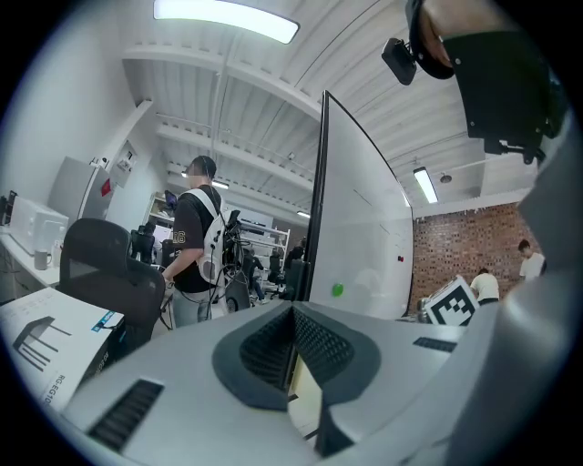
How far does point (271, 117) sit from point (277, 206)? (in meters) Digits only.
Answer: 2.94
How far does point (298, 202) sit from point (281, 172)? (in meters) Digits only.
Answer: 1.78
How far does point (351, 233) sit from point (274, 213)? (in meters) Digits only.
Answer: 4.35
